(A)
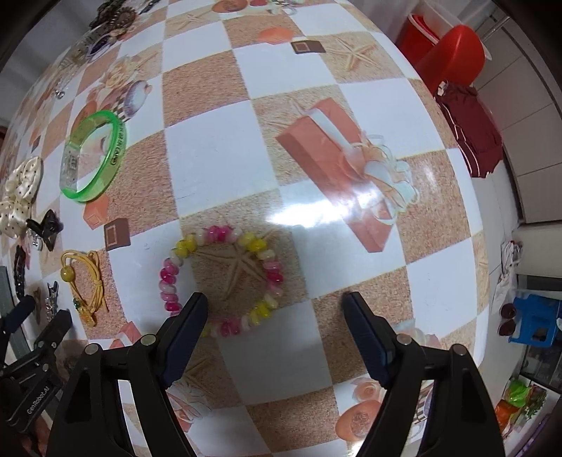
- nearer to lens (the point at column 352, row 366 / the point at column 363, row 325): the point at column 363, row 325
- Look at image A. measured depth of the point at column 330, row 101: 12.2 cm
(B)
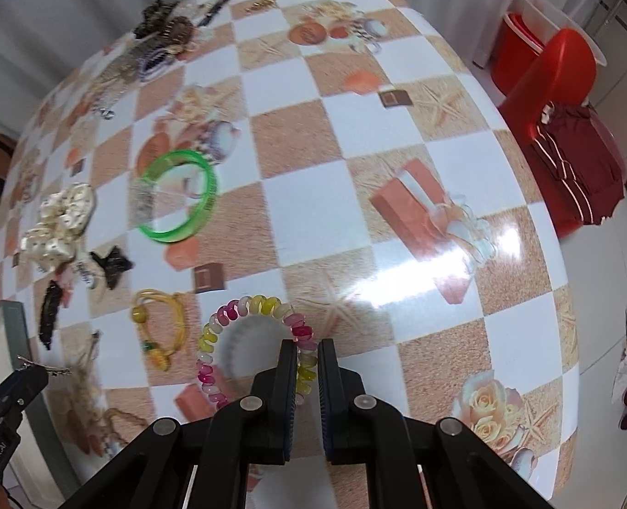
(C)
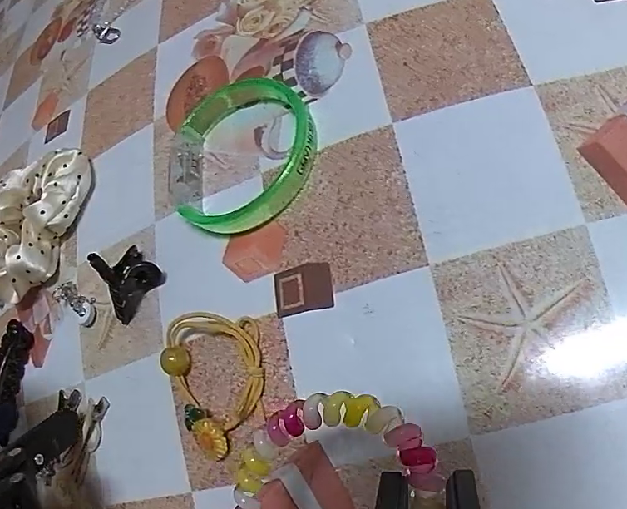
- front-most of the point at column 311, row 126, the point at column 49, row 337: the point at column 311, row 126
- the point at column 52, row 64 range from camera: 37.5 cm
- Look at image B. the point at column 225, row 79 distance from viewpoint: 23.4 cm
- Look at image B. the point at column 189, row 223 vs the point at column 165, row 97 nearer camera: the point at column 189, row 223
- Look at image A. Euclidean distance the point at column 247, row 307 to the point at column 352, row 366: 8.0 cm
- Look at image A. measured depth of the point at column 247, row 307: 12.0 cm
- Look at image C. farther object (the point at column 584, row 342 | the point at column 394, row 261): the point at column 394, row 261
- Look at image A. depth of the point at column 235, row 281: 12.1 cm
